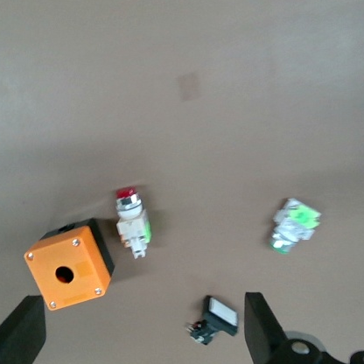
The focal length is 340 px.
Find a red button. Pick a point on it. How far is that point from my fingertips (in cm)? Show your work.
Where the fingertips would meet: at (146, 301), depth ≈ 16.4 cm
Red button: at (131, 221), depth ≈ 40.0 cm
Ahead = object depth - fingertip depth = 40.0 - 16.4 = 23.6 cm
Right of the fingertips ≈ -3.3 cm
Down from the fingertips ≈ -0.5 cm
Straight-line distance = √(ahead² + right² + down²) = √(23.6² + (-3.3)² + (-0.5)²) = 23.8 cm
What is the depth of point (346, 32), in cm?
37.6
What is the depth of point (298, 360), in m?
0.098
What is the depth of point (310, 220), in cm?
39.9
